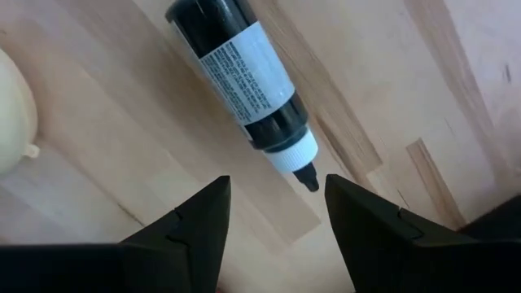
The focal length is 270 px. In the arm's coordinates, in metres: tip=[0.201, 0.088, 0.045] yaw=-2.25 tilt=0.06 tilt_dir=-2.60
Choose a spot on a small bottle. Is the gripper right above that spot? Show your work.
Small bottle: pixel (217, 24)
Where the gripper would land: (277, 159)
Gap right in the picture ≈ -0.027 m
Gap up in the picture ≈ 0.063 m
Picture right, in the arm's axes = (cos(yaw), sin(yaw)) = (cos(-2.25), sin(-2.25)) = (-0.628, -0.778)
Picture up, in the arm's axes = (-sin(yaw), cos(yaw)) = (0.778, -0.628)
Move = gap right × picture right + gap up × picture up = -0.027 × (-0.628, -0.778) + 0.063 × (0.778, -0.628) = (0.066, -0.019) m
Target = tip + move = (0.201, 0.088) + (0.066, -0.019) = (0.267, 0.069) m
Distance to move = √(0.066² + (-0.019)²) = 0.069 m
Lined up (within 0.02 m)? 0.069 ≥ 0.02, so no
